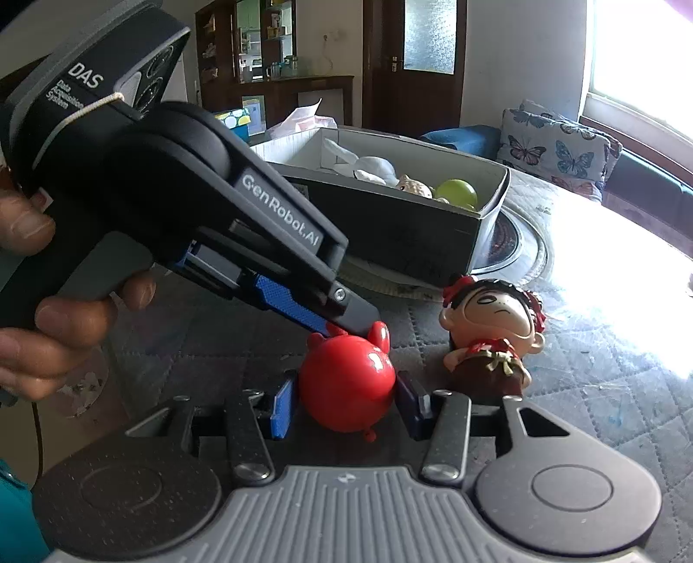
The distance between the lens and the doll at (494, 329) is 6.4 inches.
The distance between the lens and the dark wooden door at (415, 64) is 80.9 inches.
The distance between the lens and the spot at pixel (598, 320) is 8.8 inches.
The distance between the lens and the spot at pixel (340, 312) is 5.6 inches.
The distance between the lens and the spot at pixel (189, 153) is 2.8 inches.
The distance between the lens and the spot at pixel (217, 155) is 3.1 inches.
